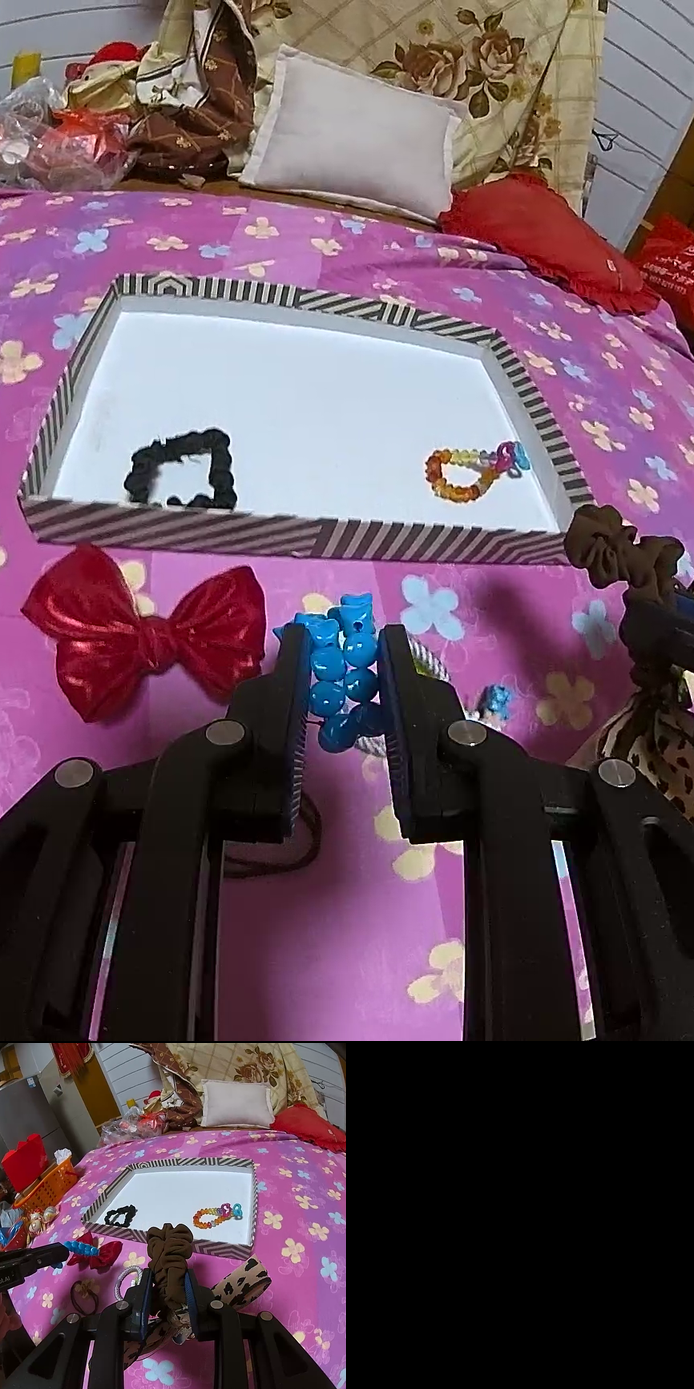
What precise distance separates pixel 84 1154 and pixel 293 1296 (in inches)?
77.24

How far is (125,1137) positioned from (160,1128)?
21.7 centimetres

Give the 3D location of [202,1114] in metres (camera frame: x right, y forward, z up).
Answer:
(0.170, 0.798, 0.580)

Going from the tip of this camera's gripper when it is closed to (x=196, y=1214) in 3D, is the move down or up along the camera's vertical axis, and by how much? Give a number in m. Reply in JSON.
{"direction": "up", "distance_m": 0.052}

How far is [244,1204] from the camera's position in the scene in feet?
0.901

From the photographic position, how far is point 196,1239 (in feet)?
0.665

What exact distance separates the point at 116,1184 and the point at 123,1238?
0.178 metres

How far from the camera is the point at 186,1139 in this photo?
0.580 meters

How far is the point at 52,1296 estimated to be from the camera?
0.228 m

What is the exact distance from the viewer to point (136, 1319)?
0.214ft

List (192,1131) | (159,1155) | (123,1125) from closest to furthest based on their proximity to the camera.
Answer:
(159,1155) → (192,1131) → (123,1125)

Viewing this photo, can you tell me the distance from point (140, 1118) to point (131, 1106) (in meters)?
0.269

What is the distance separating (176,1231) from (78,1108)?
1749 mm

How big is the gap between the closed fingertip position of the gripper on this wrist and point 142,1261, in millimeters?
128

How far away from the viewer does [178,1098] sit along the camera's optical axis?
0.807 meters

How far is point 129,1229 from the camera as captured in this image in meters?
0.246

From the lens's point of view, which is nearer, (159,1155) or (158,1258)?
(158,1258)

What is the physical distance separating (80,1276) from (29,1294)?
0.179 metres

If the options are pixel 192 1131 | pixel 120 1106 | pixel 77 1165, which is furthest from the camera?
pixel 120 1106

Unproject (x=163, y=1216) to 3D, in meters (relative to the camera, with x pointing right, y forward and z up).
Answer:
(-0.019, 0.303, -0.001)

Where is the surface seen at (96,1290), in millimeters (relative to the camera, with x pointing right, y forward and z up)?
(-122, 222, -118)

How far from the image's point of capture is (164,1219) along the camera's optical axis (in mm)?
297

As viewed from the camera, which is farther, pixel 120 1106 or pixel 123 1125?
pixel 120 1106

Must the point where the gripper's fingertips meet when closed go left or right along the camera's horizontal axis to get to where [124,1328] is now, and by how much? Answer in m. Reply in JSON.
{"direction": "left", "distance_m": 0.017}

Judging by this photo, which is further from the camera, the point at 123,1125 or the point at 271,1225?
the point at 123,1125

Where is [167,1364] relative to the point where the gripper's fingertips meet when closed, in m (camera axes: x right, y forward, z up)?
(0.001, 0.003, -0.115)

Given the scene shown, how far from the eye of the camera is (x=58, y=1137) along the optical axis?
1068mm
